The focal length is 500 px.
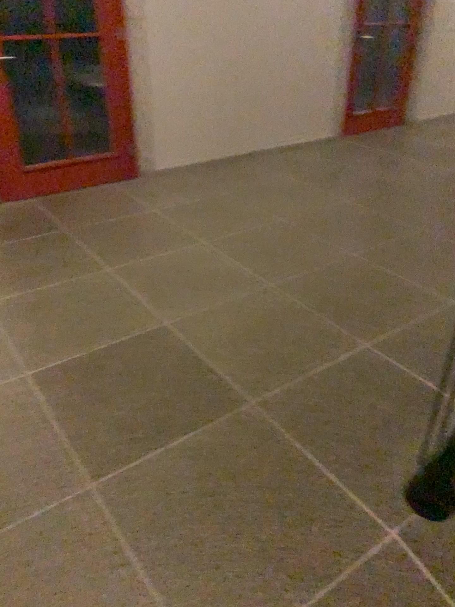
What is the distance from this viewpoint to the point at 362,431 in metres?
1.87

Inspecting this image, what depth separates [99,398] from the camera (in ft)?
6.59

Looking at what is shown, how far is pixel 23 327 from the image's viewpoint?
2.42 metres

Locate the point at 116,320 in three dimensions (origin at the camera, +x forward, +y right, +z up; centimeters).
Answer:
(249, -55, -11)

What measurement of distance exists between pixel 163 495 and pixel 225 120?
375cm

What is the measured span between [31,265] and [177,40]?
2.28 metres

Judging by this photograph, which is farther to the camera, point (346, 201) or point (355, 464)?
point (346, 201)

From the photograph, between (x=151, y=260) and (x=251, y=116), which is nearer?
(x=151, y=260)

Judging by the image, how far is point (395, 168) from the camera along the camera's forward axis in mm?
4723

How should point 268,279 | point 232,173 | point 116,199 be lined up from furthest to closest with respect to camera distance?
point 232,173 → point 116,199 → point 268,279

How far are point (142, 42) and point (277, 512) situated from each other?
11.8 ft

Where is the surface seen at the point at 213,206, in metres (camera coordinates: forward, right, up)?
(3.83, -0.10, 0.69)

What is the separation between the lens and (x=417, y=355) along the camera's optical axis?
2.26 metres

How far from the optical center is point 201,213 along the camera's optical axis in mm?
3705

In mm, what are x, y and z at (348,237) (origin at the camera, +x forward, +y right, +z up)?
(3369, 815, 400)

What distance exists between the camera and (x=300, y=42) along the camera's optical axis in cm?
486

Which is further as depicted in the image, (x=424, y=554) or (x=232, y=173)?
(x=232, y=173)

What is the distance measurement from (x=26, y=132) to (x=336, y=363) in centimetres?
294

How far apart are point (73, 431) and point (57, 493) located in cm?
27

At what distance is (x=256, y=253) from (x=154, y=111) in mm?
1815

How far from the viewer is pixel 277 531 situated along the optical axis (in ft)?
4.97

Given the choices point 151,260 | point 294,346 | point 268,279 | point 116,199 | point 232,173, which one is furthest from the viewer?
point 232,173

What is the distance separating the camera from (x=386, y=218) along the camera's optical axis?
3.67m
